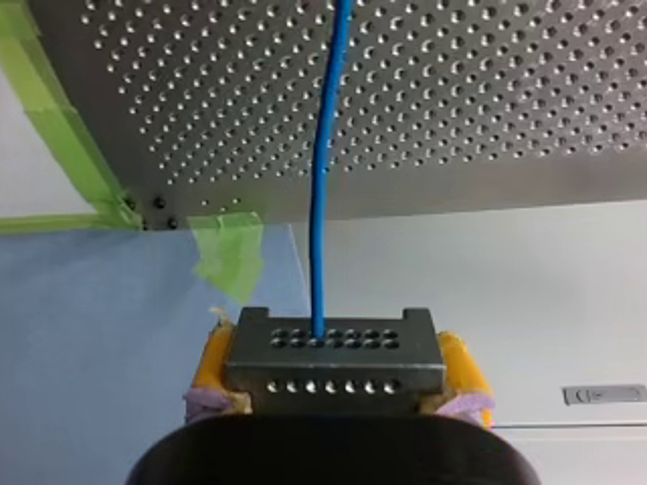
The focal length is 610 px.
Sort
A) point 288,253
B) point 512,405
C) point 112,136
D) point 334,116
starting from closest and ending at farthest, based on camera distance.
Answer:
1. point 334,116
2. point 112,136
3. point 288,253
4. point 512,405

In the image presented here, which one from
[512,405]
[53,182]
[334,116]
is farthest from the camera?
[512,405]

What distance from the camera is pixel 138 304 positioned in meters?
0.740

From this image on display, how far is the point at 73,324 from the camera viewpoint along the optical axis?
0.756 m

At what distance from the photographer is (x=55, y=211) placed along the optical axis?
0.602m

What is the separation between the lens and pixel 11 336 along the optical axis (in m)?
0.764

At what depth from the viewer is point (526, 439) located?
34.57 inches

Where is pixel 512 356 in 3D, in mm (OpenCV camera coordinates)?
(296, 179, 948)

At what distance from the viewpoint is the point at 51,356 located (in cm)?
78.4

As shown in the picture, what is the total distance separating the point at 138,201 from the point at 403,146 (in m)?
0.253

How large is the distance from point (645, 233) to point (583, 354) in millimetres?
231

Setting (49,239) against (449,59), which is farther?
(49,239)

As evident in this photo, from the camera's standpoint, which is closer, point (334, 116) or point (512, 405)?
point (334, 116)

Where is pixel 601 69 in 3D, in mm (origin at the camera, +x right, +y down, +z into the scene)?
(195, -121, 432)

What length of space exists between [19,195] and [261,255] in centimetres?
23.9

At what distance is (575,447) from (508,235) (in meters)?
0.336

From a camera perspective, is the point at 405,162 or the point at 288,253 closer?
the point at 405,162

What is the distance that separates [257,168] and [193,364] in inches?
14.44

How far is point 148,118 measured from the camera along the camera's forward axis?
49.4 centimetres

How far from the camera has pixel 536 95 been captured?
0.452 m

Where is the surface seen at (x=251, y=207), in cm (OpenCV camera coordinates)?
(-6.7, -3.3, 56.9)

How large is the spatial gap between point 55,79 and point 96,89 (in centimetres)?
3.0

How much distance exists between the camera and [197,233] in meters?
0.602
